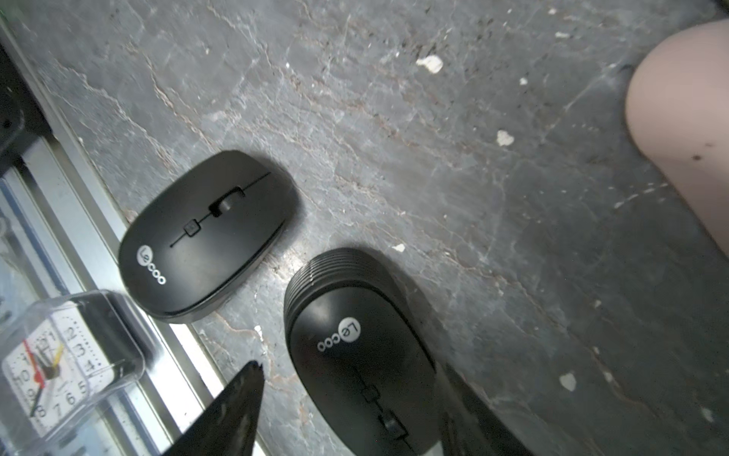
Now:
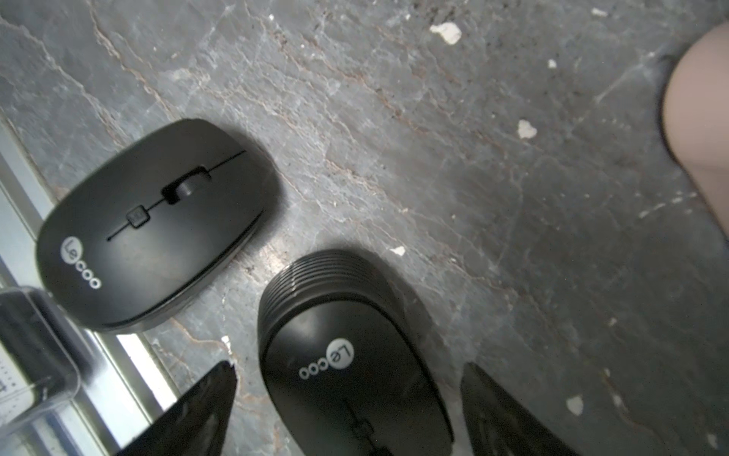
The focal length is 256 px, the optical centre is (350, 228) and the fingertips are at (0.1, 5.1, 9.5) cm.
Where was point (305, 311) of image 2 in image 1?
[321, 296]
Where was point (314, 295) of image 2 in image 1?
[327, 283]
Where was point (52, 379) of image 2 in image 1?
[125, 361]
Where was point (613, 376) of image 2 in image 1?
[602, 353]
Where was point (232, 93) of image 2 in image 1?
[259, 127]
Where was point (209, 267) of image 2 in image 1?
[244, 267]
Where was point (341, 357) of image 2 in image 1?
[350, 332]
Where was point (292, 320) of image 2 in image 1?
[310, 303]
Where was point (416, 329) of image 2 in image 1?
[417, 315]
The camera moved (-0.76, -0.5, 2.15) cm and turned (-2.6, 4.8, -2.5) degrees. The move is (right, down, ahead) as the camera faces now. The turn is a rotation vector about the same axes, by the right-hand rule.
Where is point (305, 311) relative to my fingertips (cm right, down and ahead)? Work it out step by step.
Same point in image 1: (321, 296)
Lens distortion: small
Corrected for the turn = (321, 296) rotated by (2.6, -4.8, 2.5) degrees = (297, 283)
Disparity in y = 283 − 311 = -28 px
Pixels from centre = 283 − 228 = 55 px
Depth = (focal length × move down − pixels from centre × move ahead) ÷ disparity = (256 × (-0.5) − 55 × 2.15) ÷ (-28) = (-128 − 118.25) ÷ (-28) = -246.25 ÷ (-28) = 8.8 cm
Right of the camera ≈ -1.5 cm
Down from the camera ≈ 2.7 cm
From the fingertips = (right, down, depth) − fingertips = (-1.5, 2.7, 8.8) − (0.1, 5.1, 9.5) = (-1.6, -2.4, -0.7) cm
Between the fingers? no
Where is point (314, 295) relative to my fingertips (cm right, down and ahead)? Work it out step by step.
Same point in image 1: (327, 283)
Lens distortion: small
Corrected for the turn = (327, 283) rotated by (2.6, -4.8, 2.5) degrees = (303, 270)
Disparity in y = 270 − 295 = -25 px
Pixels from centre = 270 − 228 = 42 px
Depth = (focal length × move down − pixels from centre × move ahead) ÷ disparity = (256 × (-0.5) − 42 × 2.15) ÷ (-25) = (-128 − 90.3) ÷ (-25) = -218.3 ÷ (-25) = 8.7 cm
Right of the camera ≈ -1.2 cm
Down from the camera ≈ 2.1 cm
From the fingertips = (right, down, depth) − fingertips = (-1.2, 2.1, 8.7) − (0.1, 5.1, 9.5) = (-1.3, -3.0, -0.8) cm
Between the fingers? no
